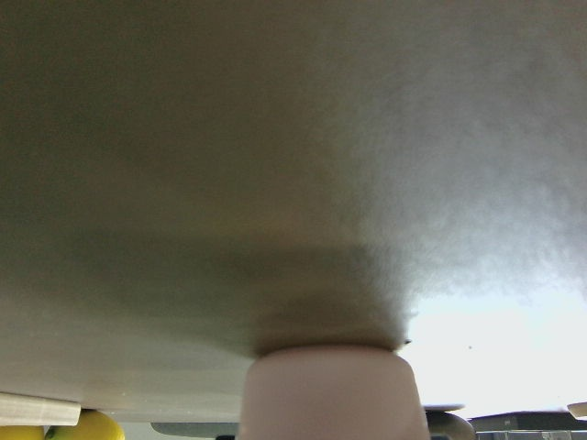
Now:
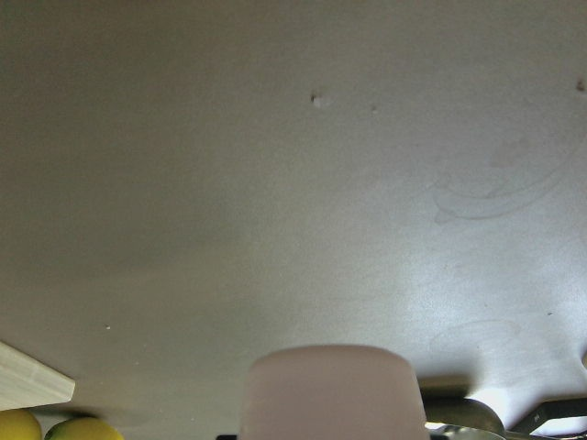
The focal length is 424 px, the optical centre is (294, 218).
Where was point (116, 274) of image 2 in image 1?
[140, 380]
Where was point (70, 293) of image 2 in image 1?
[88, 383]
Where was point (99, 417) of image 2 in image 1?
[99, 410]
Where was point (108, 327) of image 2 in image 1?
[123, 392]
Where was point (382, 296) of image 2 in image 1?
hidden
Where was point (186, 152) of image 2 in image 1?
[244, 352]
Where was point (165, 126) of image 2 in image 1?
[228, 345]
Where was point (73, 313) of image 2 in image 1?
[89, 388]
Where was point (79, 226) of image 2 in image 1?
[109, 368]
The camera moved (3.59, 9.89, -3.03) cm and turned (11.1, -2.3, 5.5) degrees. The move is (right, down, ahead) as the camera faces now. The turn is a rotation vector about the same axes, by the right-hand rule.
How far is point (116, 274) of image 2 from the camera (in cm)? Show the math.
Same point in image 1: (140, 380)
Lens distortion: small
Corrected for the turn = (140, 380) rotated by (-11.1, 2.3, -5.5) degrees = (166, 495)
Shift in y = 495 - 274 = 221 px
Pixels from centre = 495 - 218 = 277 px
Depth = (focal length * move down - pixels from centre * move ahead) / shift = (424 * 9.89 - 277 * (-3.03)) / 221 = (4193.36 - (-839.31)) / 221 = 5032.67 / 221 = 22.8 cm
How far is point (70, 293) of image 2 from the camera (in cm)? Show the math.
Same point in image 1: (88, 383)
Lens distortion: small
Corrected for the turn = (88, 383) rotated by (-11.1, 2.3, -5.5) degrees = (110, 503)
Shift in y = 503 - 293 = 210 px
Pixels from centre = 503 - 218 = 285 px
Depth = (focal length * move down - pixels from centre * move ahead) / shift = (424 * 9.89 - 285 * (-3.03)) / 210 = (4193.36 - (-863.55)) / 210 = 5056.91 / 210 = 24.1 cm
